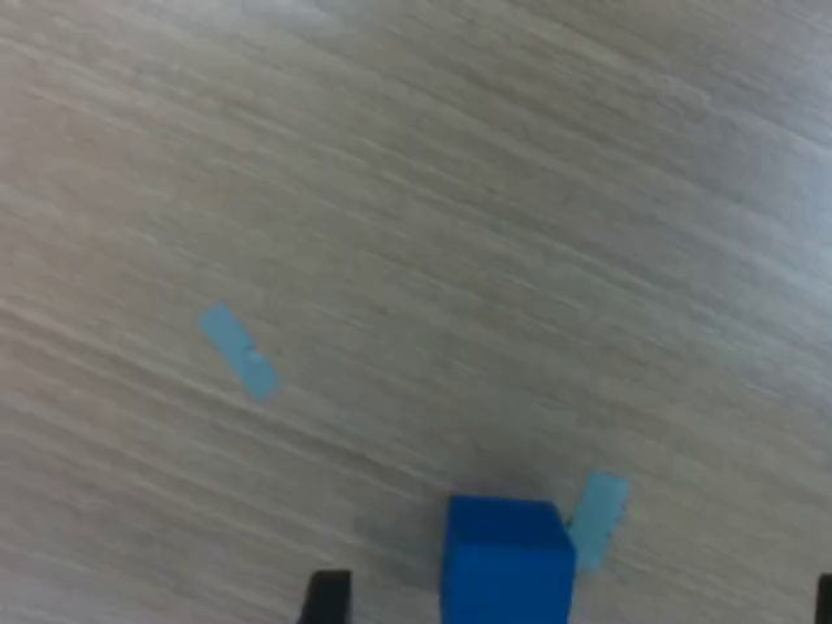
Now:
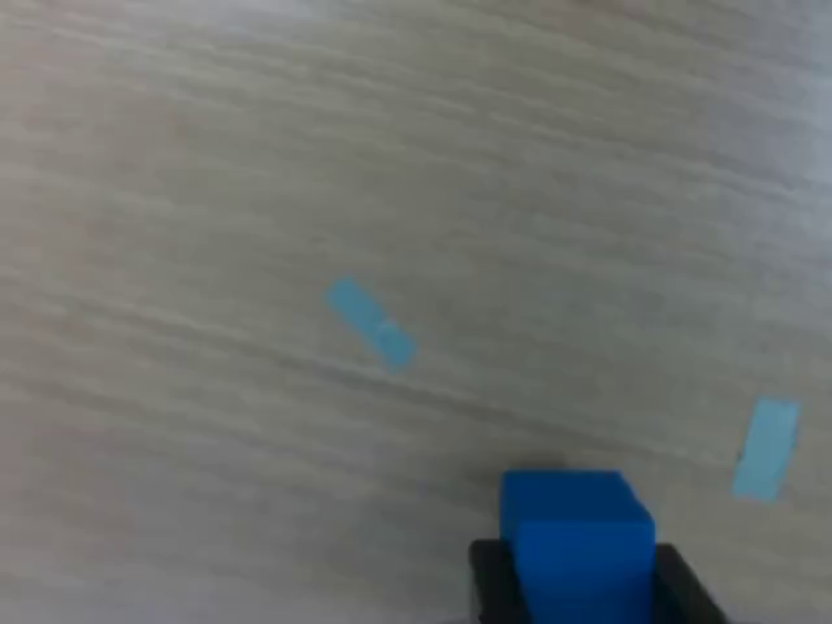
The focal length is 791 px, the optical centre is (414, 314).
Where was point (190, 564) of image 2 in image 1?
[30, 563]
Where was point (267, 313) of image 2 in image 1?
[142, 327]
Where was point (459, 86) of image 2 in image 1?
[355, 143]
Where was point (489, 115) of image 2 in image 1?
[380, 173]
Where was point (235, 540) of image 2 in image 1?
[79, 545]
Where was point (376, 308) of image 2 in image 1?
[250, 337]
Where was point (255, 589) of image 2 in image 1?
[91, 596]
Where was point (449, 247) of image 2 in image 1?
[327, 290]
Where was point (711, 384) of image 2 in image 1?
[553, 452]
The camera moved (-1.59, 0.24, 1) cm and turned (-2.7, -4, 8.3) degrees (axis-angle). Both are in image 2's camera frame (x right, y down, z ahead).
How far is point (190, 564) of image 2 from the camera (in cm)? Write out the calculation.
Same point in image 1: (30, 563)
Lens distortion: small
With the camera's turn undone = (30, 563) rotated by (2.7, 4, -8.3) degrees = (136, 563)
Disparity in x = 136 - 190 = -54 px
Pixels from centre = 136 - 414 = -278 px
Depth = (focal length * move right - pixels from centre * move ahead) / disparity = (791 * (-1.59) - (-278) * 1) / (-54) = (-1257.69 - (-278)) / (-54) = -979.69 / (-54) = 18.1 cm
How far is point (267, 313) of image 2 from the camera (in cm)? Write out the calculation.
Same point in image 1: (142, 327)
Lens distortion: small
With the camera's turn undone = (142, 327) rotated by (2.7, 4, -8.3) degrees = (204, 324)
Disparity in x = 204 - 267 = -63 px
Pixels from centre = 204 - 414 = -210 px
Depth = (focal length * move right - pixels from centre * move ahead) / disparity = (791 * (-1.59) - (-210) * 1) / (-63) = (-1257.69 - (-210)) / (-63) = -1047.69 / (-63) = 16.6 cm
